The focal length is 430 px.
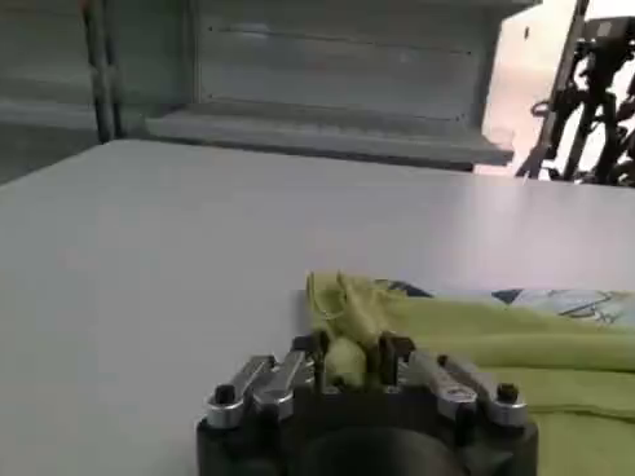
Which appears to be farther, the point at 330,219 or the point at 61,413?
the point at 330,219

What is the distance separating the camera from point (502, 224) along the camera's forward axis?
1.357 feet

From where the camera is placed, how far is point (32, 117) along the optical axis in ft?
3.45

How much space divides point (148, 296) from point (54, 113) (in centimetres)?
102.3

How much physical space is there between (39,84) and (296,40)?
81.6 cm

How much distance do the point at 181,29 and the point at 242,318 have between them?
126.7 centimetres

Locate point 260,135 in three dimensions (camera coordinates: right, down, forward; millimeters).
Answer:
(-138, -251, 1050)

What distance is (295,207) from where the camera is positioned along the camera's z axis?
0.41 metres

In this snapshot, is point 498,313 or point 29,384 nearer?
point 29,384

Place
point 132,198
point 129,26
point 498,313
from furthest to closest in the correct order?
point 129,26
point 132,198
point 498,313

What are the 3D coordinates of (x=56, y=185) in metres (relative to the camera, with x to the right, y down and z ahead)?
(-0.254, -0.051, 0.419)

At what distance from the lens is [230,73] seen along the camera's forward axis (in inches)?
52.72

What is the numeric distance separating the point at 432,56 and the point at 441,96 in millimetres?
123

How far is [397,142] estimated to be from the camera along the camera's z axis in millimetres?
1045

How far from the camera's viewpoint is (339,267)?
0.31 meters

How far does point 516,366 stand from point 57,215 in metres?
0.36

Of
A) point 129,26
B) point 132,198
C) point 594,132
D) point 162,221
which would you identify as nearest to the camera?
point 162,221

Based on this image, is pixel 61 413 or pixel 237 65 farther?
pixel 237 65

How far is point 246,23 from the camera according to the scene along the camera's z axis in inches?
50.59

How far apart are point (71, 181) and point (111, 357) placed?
0.953 feet

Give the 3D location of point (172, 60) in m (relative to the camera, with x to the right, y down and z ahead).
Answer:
(-0.409, -0.503, 1.219)

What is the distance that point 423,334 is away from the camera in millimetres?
233

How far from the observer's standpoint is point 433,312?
0.24m
